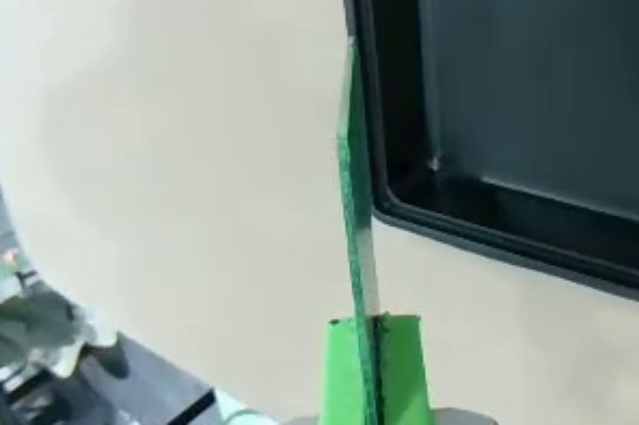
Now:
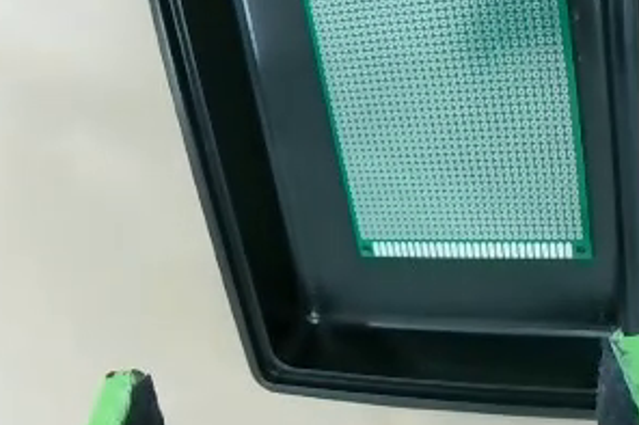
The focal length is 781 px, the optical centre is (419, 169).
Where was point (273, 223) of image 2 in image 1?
[412, 68]
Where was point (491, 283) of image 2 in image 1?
[599, 162]
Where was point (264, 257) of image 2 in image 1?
[398, 97]
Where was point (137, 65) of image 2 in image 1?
out of view
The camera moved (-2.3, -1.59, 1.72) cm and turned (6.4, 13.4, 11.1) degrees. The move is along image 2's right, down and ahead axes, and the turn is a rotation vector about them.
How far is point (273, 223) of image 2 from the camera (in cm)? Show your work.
Same point in image 1: (412, 68)
Lens distortion: small
Without the rotation = (412, 68) rotated by (-6.4, -13.4, -11.1) degrees = (216, 175)
Disparity in x = 216 - 273 = -57 px
Pixels from centre = 216 - 419 = -203 px
Depth = (focal length * move right - pixels from centre * move ahead) / disparity = (781 * (-2.3) - (-203) * 1.72) / (-57) = (-1796.3 - (-349.16)) / (-57) = -1447.14 / (-57) = 25.4 cm
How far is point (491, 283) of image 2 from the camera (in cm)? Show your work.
Same point in image 1: (599, 162)
Lens distortion: small
Without the rotation = (599, 162) rotated by (-6.4, -13.4, -11.1) degrees = (418, 232)
Disparity in x = 418 - 491 = -73 px
Pixels from centre = 418 - 419 = -1 px
Depth = (focal length * move right - pixels from centre * move ahead) / disparity = (781 * (-2.3) - (-1) * 1.72) / (-73) = (-1796.3 - (-1.72)) / (-73) = -1794.58 / (-73) = 24.6 cm
